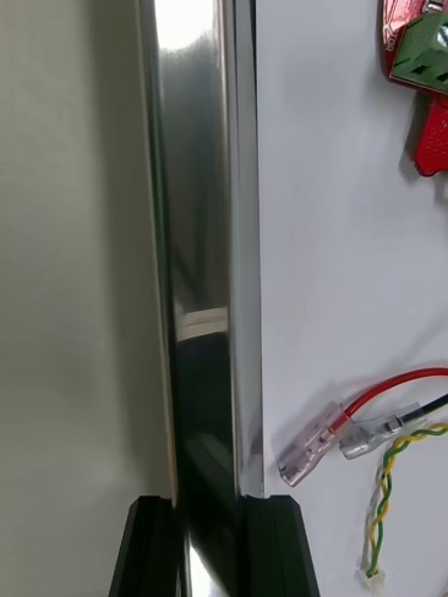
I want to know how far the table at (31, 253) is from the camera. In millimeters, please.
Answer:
96 millimeters
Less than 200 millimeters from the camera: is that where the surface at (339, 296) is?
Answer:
yes
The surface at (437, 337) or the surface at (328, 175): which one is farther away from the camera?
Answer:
the surface at (437, 337)
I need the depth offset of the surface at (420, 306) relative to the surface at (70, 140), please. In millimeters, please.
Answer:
30 millimeters
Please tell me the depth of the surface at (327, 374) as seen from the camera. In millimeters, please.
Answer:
121 millimeters
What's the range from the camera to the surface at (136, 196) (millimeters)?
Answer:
97 millimeters
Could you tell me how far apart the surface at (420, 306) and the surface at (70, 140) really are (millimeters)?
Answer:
90 millimeters
